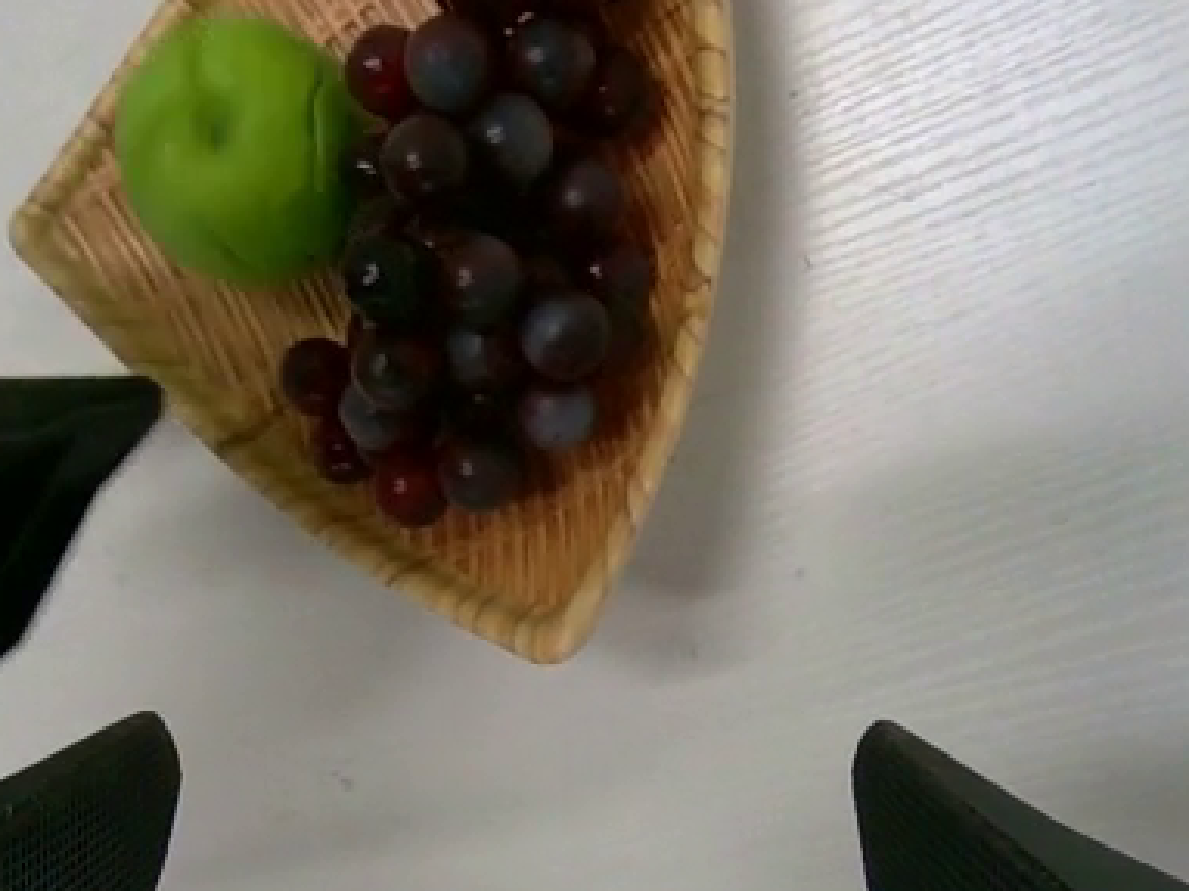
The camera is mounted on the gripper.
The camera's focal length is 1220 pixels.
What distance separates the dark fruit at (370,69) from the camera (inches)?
About 11.0 in from the camera.

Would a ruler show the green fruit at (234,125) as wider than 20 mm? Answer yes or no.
yes

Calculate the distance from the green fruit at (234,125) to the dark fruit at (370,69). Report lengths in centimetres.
About 3.7 cm, straight-line.

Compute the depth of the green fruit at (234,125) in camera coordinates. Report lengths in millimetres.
Roughly 291 mm from the viewpoint.

